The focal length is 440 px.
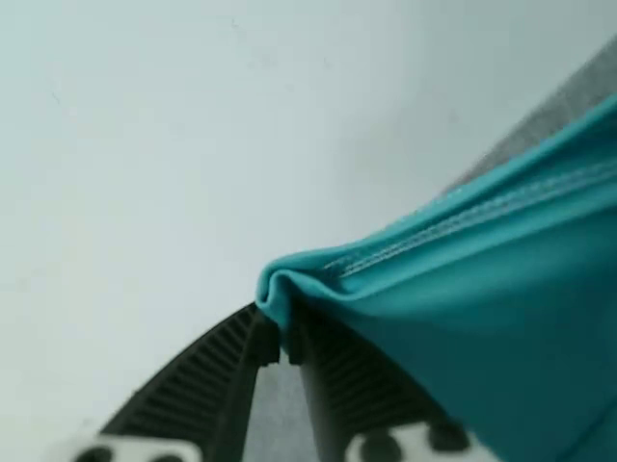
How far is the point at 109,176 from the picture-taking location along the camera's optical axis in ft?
0.89

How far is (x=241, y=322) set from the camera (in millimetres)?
118

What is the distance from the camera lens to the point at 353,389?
9.2 centimetres

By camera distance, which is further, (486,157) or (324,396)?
(486,157)

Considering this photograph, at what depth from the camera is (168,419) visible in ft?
0.28

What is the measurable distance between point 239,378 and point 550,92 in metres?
0.20

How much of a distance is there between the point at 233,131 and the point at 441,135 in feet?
0.39

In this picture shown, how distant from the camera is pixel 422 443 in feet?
0.24

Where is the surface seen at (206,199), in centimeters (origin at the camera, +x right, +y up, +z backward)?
(-5.7, 1.6, -26.7)

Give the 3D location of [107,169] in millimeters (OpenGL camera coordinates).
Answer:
(-119, 35, -272)

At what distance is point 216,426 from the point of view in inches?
3.28

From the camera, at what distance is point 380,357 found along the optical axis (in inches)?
3.99

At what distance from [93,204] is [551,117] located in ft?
0.84

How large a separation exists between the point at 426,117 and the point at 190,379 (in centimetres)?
19.2

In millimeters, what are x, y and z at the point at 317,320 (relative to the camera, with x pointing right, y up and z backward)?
(5, -26, -120)

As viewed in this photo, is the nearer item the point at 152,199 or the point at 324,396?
the point at 324,396

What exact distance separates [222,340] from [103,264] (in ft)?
0.64

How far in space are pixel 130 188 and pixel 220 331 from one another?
186 mm

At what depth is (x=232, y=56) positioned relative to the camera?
26.3 centimetres

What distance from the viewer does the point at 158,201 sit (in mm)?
269
